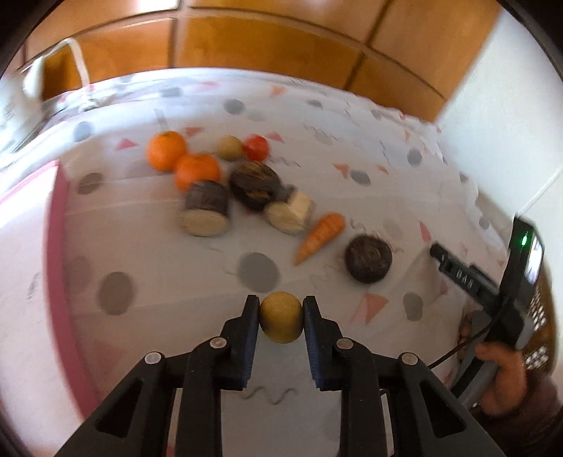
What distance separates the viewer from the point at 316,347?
0.07 meters

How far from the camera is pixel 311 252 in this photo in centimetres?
16.8

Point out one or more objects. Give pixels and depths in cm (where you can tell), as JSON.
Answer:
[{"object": "dark round fruit", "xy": [368, 257], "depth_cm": 16.1}, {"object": "pale cut chunk", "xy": [291, 215], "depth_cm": 16.0}, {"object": "red tomato", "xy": [255, 148], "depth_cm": 20.0}, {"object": "orange carrot", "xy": [321, 235], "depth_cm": 17.0}, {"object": "tray", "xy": [57, 224]}, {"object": "small round yellow-brown fruit", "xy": [281, 321], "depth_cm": 10.3}]

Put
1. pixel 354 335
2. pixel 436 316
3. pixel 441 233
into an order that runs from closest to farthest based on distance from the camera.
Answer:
pixel 354 335 < pixel 436 316 < pixel 441 233

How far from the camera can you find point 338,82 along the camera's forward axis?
382 mm

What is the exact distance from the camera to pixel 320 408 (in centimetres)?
10.9

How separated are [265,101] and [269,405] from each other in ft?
1.18

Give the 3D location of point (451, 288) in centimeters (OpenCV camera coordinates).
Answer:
(21.1, 5.3, 20.1)

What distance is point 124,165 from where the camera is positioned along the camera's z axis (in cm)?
16.5

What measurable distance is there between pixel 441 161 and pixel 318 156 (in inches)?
10.23

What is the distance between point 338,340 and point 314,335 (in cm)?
1.0

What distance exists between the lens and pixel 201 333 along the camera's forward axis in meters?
0.12

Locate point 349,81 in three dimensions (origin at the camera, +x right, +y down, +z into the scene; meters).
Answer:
(0.163, -0.385, 0.381)

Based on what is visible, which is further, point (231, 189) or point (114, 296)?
point (231, 189)

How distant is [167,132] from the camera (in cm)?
15.9

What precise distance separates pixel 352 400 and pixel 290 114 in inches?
13.62

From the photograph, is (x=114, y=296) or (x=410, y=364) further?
(x=114, y=296)

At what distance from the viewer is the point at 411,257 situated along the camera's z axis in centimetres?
20.8
